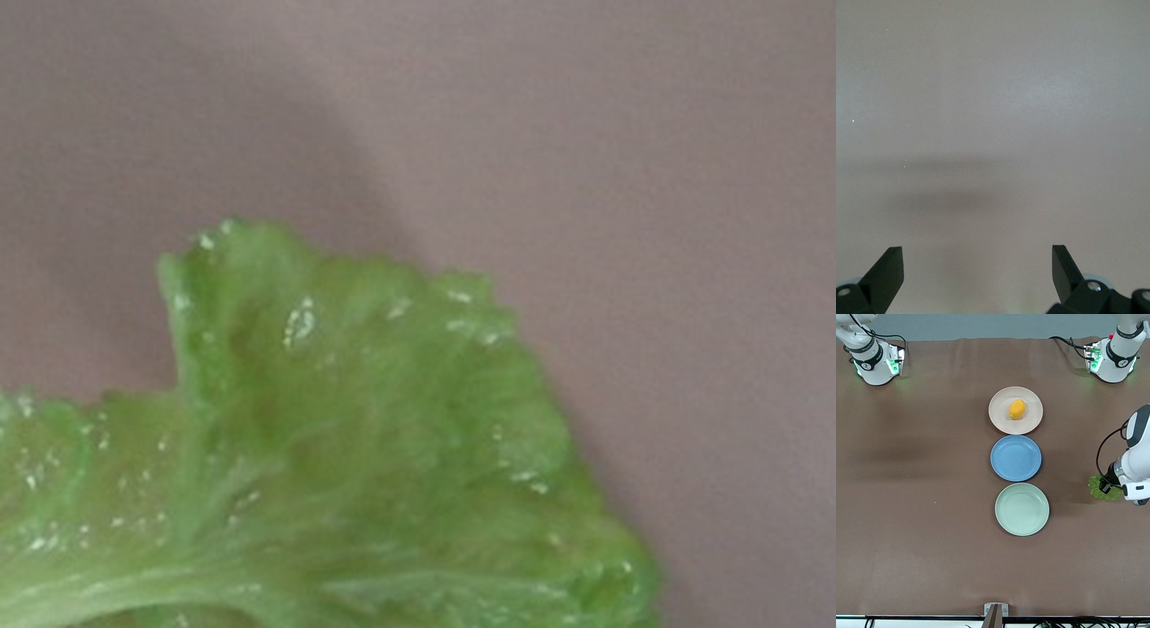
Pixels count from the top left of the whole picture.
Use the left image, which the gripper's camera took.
Operator: Give the depth of the lettuce at (316, 539) relative to the camera. Report lengths in mm. Digits only.
Robot: 152
Operator: Give the depth of the surface at (621, 566) relative to the camera. Report lengths in mm. Digits only.
Robot: 157
Operator: Give the depth of the surface at (780, 78) relative to the camera. Report lengths in mm. Digits only.
Robot: 261
Operator: Give the depth of the surface at (707, 51) relative to the camera. Report lengths in mm. Digits only.
Robot: 262
